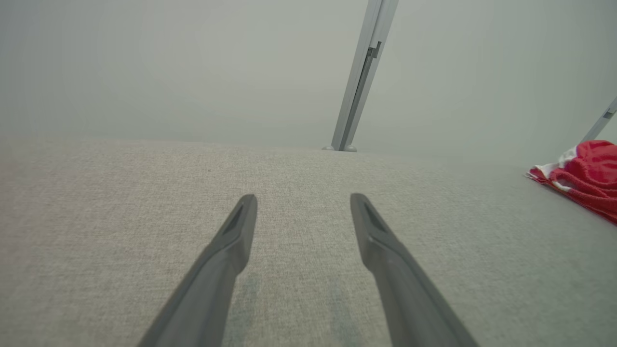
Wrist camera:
Need to know how much deeper point (487,128) is than point (279,317). (in millimeters) Answer in JSON.

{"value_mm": 640}

Point (340,264) or the slanted metal post located at (358,81): which one is farther away from the camera? Answer in JSON.

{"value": "slanted metal post located at (358,81)"}

Out of point (226,82) and point (467,153), which one is the farther away? Answer in JSON.

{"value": "point (467,153)"}

What's the distance from my viewpoint to point (342,294), in millimeters? Answer in JSON.

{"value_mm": 137}

depth of point (347,250)
(in millimeters) Answer in JSON.

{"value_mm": 165}

Give an estimate of the distance between the slanted metal post located at (358,81) and point (226,82). (in millimeters) Answer in JSON.

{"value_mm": 310}

